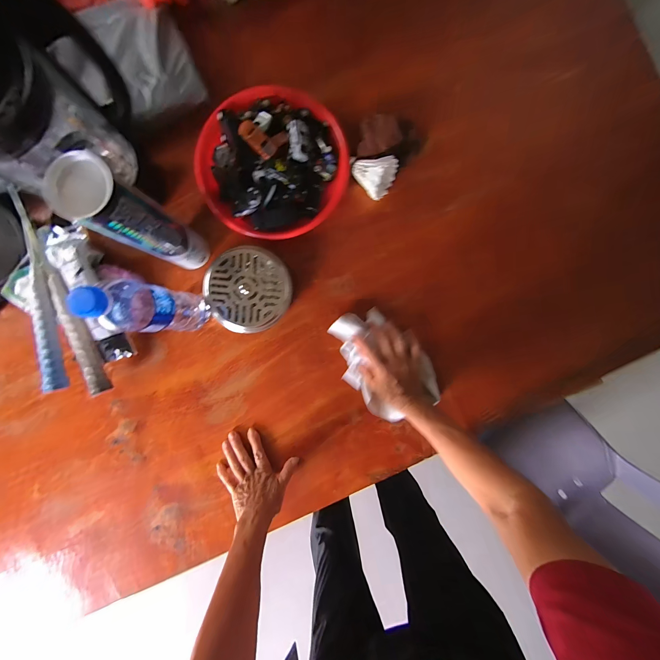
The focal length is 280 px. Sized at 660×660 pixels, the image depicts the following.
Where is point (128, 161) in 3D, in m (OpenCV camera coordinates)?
(-0.298, -0.250, 0.414)

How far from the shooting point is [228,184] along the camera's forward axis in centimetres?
48.1

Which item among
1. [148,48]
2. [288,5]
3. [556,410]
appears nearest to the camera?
[148,48]

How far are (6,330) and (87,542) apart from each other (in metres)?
0.411

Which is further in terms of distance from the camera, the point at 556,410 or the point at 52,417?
the point at 556,410

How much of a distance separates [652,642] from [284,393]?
0.446 metres

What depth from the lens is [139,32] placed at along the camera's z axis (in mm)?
470

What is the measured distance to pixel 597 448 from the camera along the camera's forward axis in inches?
26.56

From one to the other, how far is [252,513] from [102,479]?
305 mm

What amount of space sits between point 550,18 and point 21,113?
77.9cm

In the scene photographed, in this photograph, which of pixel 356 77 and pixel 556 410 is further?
pixel 556 410

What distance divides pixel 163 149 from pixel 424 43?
51.6cm

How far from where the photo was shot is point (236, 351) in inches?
19.90

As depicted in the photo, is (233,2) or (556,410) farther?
(556,410)

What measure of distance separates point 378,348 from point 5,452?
0.691 m

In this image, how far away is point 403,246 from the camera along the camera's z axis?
1.610 feet

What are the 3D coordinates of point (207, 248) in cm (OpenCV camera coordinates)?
(-21.6, -14.4, 49.4)

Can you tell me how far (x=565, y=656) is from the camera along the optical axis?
0.622 feet

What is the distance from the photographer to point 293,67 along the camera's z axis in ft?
1.794

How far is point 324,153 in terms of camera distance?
47.2 centimetres

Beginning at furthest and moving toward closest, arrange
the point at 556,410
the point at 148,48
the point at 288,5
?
the point at 556,410 → the point at 288,5 → the point at 148,48

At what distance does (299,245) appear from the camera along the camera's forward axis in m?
0.501

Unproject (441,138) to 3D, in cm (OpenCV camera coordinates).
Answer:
(20.8, -35.7, 52.0)
